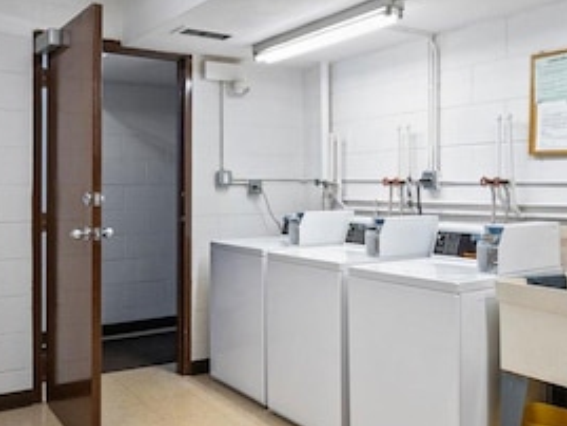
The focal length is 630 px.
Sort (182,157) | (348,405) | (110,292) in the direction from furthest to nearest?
(110,292)
(182,157)
(348,405)

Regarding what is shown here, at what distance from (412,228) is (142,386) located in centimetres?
206

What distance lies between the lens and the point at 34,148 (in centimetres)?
376

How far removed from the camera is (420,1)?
3051 mm

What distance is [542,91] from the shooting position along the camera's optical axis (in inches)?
123

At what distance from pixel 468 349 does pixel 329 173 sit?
2.22 metres

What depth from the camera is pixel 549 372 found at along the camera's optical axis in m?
2.34

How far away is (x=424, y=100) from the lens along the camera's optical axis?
3781 millimetres

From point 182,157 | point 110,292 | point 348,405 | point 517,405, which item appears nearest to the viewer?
point 517,405

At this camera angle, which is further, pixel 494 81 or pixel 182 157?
pixel 182 157

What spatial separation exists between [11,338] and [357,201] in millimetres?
2340

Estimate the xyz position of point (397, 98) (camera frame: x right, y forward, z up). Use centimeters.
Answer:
(71, 396, 72)

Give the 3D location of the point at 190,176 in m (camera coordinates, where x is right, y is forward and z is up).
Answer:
(-0.63, 4.27, 0.25)

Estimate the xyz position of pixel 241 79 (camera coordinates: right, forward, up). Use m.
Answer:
(-0.29, 4.36, 0.92)

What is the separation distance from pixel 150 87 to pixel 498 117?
11.4 feet

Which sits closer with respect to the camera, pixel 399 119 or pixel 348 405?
pixel 348 405

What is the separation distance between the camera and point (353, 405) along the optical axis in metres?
2.98

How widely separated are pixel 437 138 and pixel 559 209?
2.83 feet

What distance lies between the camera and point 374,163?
417cm

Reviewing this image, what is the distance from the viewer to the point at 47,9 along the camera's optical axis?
3.76 meters

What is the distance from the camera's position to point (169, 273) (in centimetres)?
597

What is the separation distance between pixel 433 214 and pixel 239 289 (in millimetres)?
1253

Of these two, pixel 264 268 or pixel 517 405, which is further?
pixel 264 268
